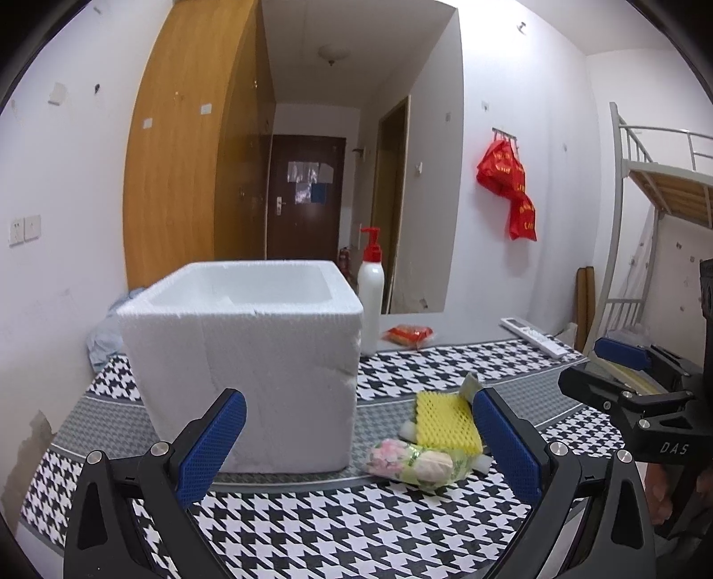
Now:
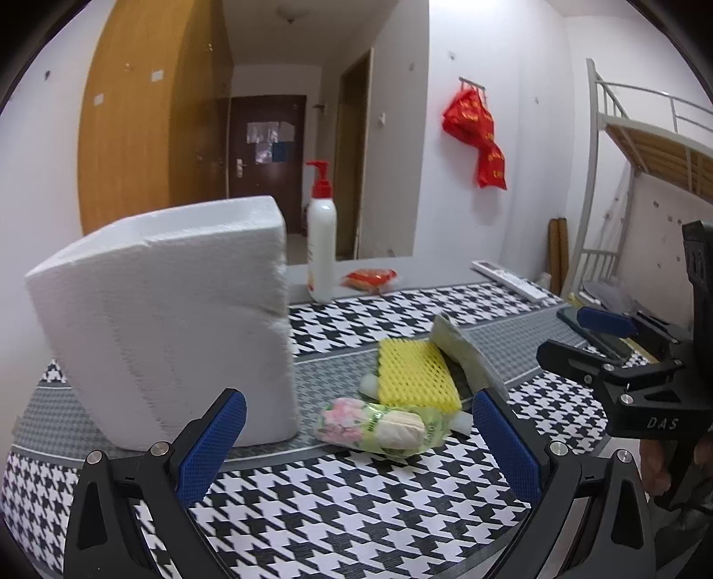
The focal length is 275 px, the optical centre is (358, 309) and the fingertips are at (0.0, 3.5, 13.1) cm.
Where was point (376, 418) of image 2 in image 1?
[415, 456]
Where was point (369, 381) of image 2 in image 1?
[408, 427]
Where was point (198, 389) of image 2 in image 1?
[278, 430]
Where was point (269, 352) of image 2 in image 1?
[341, 402]
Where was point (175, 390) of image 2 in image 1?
[257, 427]
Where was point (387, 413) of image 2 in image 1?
[423, 453]
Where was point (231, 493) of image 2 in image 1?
[287, 510]
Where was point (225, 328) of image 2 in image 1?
[310, 382]
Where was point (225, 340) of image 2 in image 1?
[308, 391]
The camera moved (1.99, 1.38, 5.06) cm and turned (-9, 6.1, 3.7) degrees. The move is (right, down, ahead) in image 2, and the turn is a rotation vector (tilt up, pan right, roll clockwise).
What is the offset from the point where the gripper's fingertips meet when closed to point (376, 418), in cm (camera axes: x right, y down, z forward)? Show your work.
In image 1: (415, 456)
Lens distortion: too large to triangulate
Depth ≈ 17.5 cm
Right of the camera ≈ 1.2 cm
Down from the camera ≈ 7.4 cm
From the fingertips = (right, down, depth) − fingertips = (1.2, 7.4, 17.5) − (0.0, 3.5, 13.1) = (1.2, 3.9, 4.4) cm
Between the fingers? no
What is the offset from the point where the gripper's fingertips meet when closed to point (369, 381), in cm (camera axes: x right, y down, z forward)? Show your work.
In image 1: (408, 427)
Lens distortion: too large to triangulate
Depth ≈ 24.3 cm
Right of the camera = (x − centre x) × depth / focal length = (369 − 358) × 24.3 / 275 = 1.0 cm
Down from the camera = (y − centre y) × depth / focal length = (381 − 309) × 24.3 / 275 = 6.4 cm
From the fingertips = (right, down, depth) − fingertips = (1.0, 6.4, 24.3) − (0.0, 3.5, 13.1) = (1.0, 2.9, 11.2) cm
Between the fingers? no
